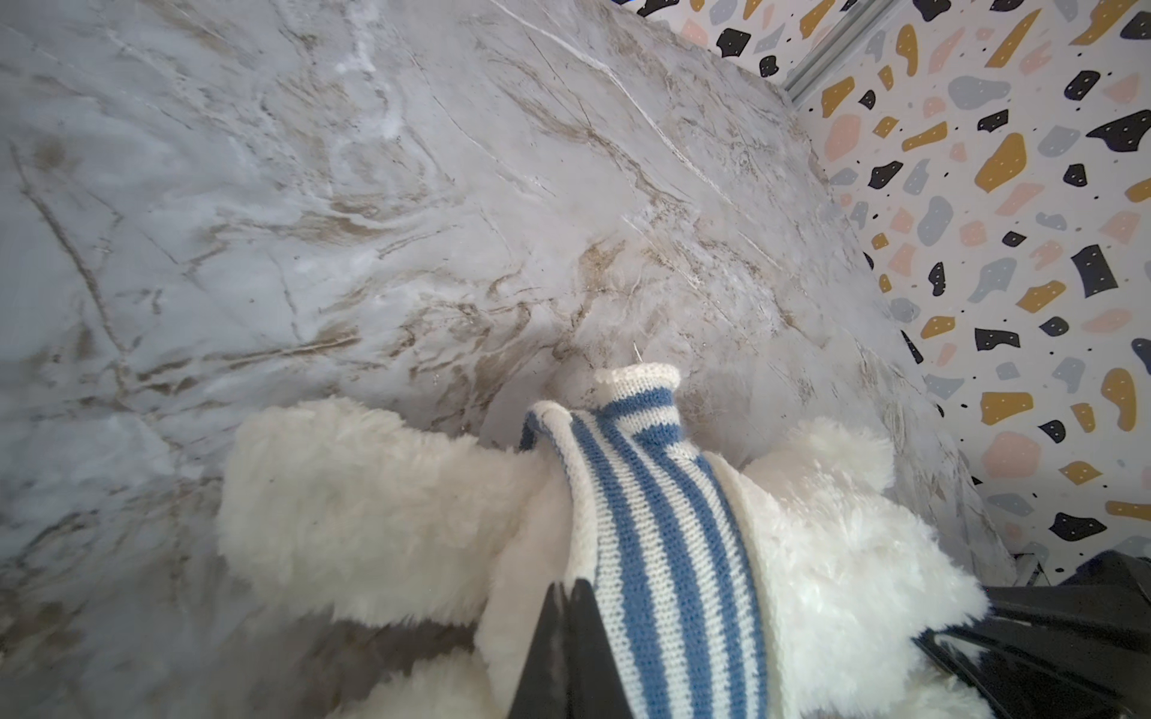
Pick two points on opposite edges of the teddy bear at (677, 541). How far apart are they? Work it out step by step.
Real size ≈ 26.5 cm
Edge pixels: (219, 541), (933, 541)
Size in pixels = 933 − 219 = 714 px
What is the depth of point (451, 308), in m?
0.228
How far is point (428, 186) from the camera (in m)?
0.249
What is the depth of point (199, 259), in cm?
17.7
